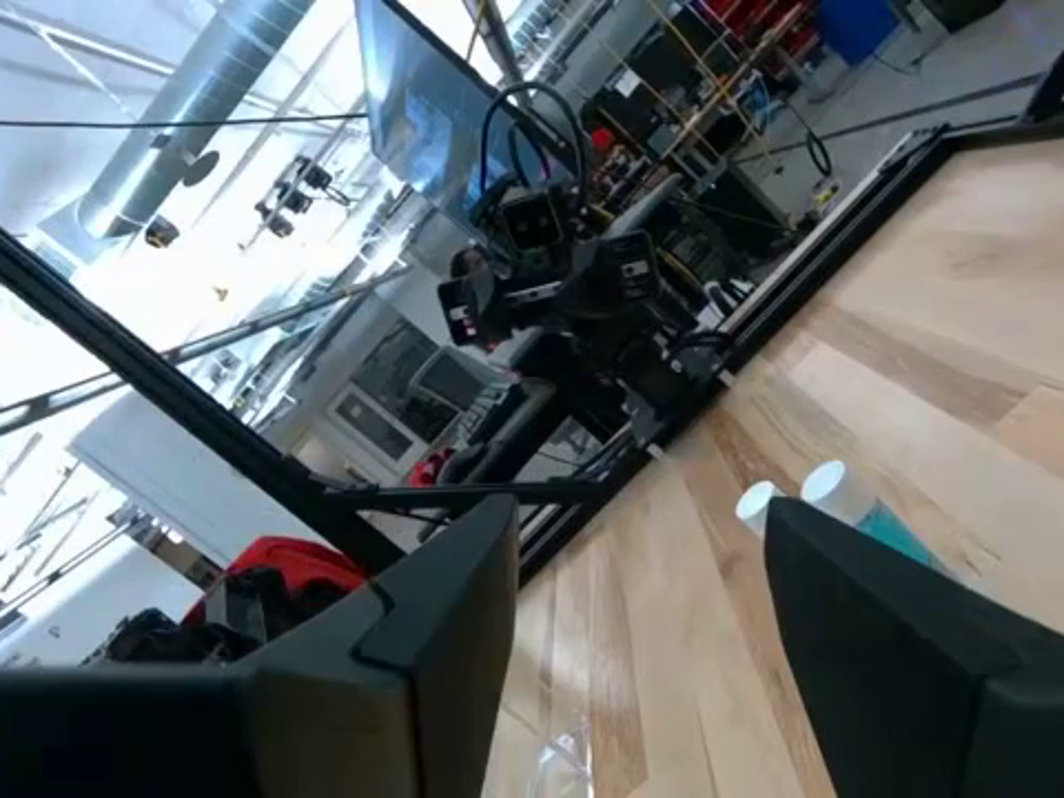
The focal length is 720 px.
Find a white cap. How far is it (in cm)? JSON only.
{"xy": [836, 495], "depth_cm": 28.8}
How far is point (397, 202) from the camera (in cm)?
512.4
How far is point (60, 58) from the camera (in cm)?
300.4
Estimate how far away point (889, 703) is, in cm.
7.1
